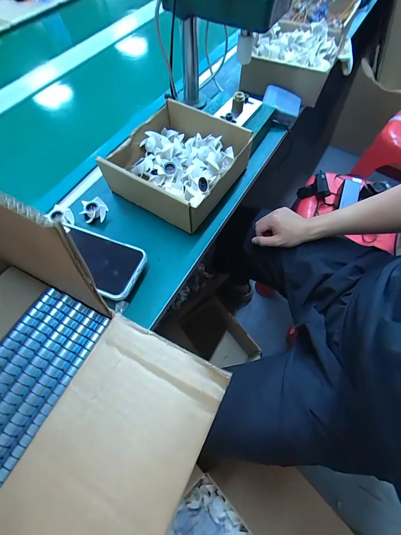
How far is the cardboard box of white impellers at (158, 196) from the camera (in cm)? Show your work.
Edges: (97, 156), (207, 217)
True size ~ 22.5 cm
Size in the image = sqrt((207 - 97)**2 + (217 - 156)**2) = 126 px
Focal length ~ 250 px
Distance = focal length * true size / size in the image = 250 * 22.5 / 126 = 44.6 cm
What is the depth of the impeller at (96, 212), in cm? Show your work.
Edges: (81, 211), (107, 211)
True size ~ 4.6 cm
Size in the image = 107 - 81 = 26 px
Distance = focal length * true size / size in the image = 250 * 4.6 / 26 = 44.2 cm
